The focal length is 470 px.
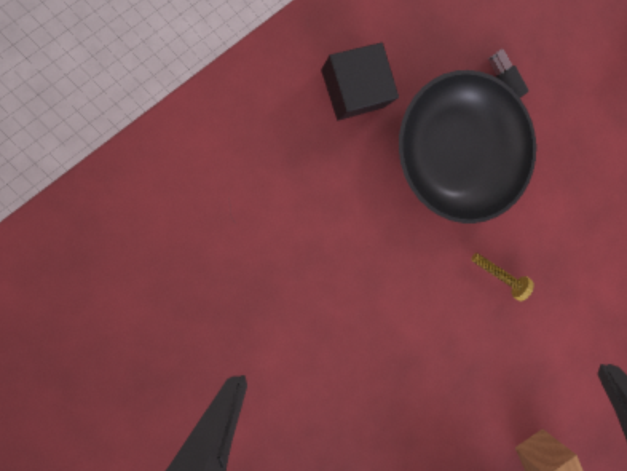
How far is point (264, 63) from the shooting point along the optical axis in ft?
1.040

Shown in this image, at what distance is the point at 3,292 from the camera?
1.011ft

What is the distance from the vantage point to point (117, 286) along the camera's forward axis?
316 mm

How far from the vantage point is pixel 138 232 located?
12.40 inches

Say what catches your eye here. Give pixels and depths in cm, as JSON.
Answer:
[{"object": "plug", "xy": [508, 72], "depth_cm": 32.5}, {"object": "bolt", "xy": [504, 277], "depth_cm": 33.8}, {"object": "bowl", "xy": [468, 146], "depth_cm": 33.6}, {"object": "block", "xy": [359, 80], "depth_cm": 29.0}]

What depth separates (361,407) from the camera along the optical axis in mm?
342

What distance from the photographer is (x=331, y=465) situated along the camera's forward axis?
0.342m

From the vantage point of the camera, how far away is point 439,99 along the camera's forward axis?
325 mm

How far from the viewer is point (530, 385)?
36.1 centimetres
